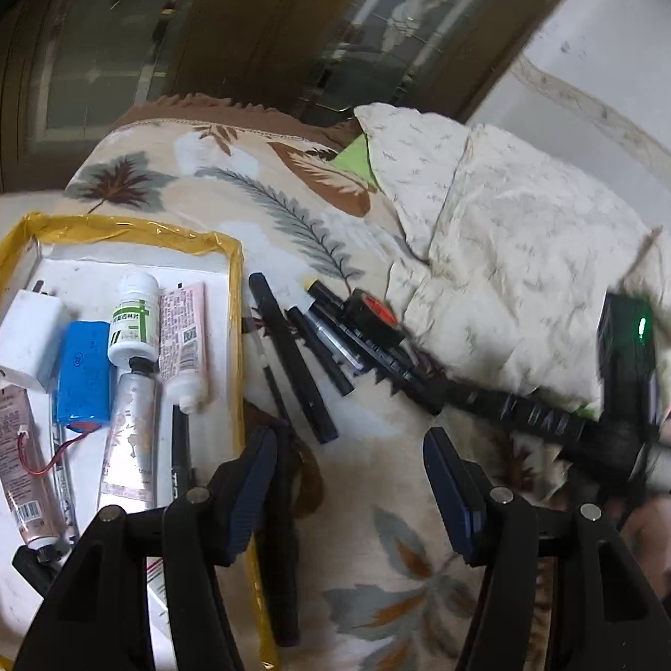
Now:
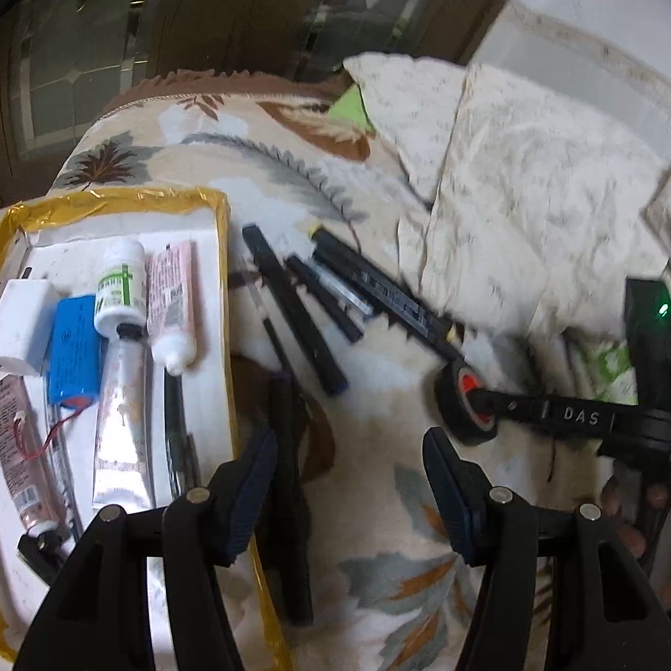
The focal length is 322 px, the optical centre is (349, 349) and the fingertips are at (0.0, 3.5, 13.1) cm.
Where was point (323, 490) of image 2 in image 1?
[311, 526]
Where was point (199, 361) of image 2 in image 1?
[209, 403]
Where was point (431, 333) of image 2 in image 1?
[414, 388]
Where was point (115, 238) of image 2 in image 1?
[129, 267]
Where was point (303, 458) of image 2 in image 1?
[295, 495]
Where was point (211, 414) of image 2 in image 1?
[215, 452]
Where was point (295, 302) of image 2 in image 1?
[294, 353]
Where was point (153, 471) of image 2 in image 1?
[158, 499]
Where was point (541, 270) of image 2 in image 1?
[515, 332]
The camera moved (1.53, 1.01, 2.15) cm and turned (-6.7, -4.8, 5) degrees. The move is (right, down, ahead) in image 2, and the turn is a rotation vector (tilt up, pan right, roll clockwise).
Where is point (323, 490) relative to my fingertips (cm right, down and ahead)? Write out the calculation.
Same point in image 1: (311, 526)
Lens distortion: large, but it mostly cancels out here
Corrected for the turn = (311, 526) rotated by (6.7, 4.8, -5) degrees = (353, 480)
Parallax in x = 353 - 323 = 30 px
Pixels from centre = 353 - 349 = 4 px
Depth = (focal length · move right - pixels from centre · move ahead) / parallax = (322 · 1.53 - 4 · 2.15) / 30 = (492.66 - 8.6) / 30 = 484.06 / 30 = 16.1 cm
Right of the camera ≈ -1.4 cm
Down from the camera ≈ 7.6 cm
Offset = (right, down, depth) - fingertips = (-1.4, 7.6, 16.1) - (0.0, 3.5, 13.1) = (-1.4, 4.1, 3.0) cm
Would the fingertips close on that exact spot? no
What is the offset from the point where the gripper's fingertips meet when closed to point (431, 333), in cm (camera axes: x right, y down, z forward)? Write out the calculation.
Same point in image 1: (414, 388)
Lens distortion: too large to triangulate
Estimated depth ≈ 24.3 cm
Right of the camera ≈ 6.4 cm
Down from the camera ≈ -1.3 cm
Offset = (right, down, depth) - fingertips = (6.4, -1.3, 24.3) - (0.0, 3.5, 13.1) = (6.4, -4.8, 11.2) cm
Would the fingertips close on that exact spot? no
